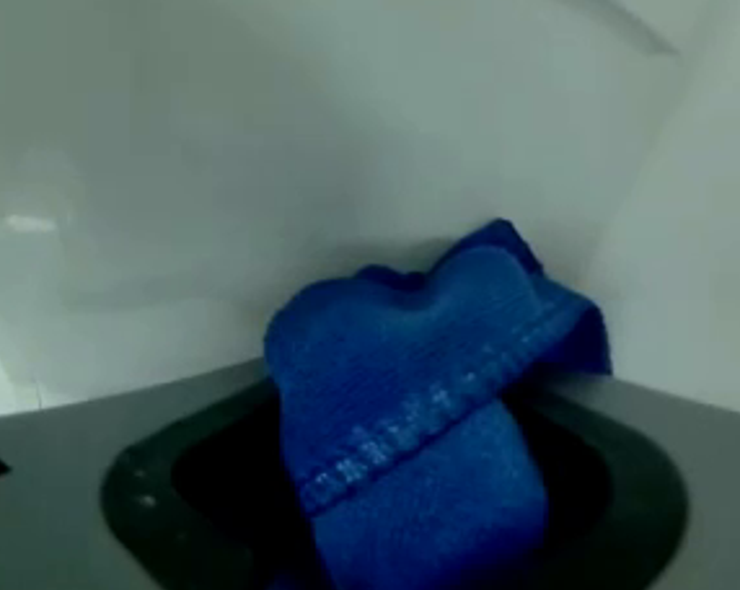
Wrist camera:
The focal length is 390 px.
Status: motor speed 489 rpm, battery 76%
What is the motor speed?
489 rpm
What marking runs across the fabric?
A raised, stitched-looking band with paler flecks runs diagonally across it.
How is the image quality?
The image is dim and rather soft, with a slightly greenish tint.
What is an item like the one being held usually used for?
It looks like a piece of fabric, which is usually used for wiping or wearing.
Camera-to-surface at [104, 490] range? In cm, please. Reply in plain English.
I'd estimate 5.2 centimeters.
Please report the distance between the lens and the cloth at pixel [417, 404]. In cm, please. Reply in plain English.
About 6.9 centimeters from the camera.
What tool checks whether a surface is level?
A spirit level
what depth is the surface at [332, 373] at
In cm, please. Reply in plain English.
That's 7.8 centimeters.
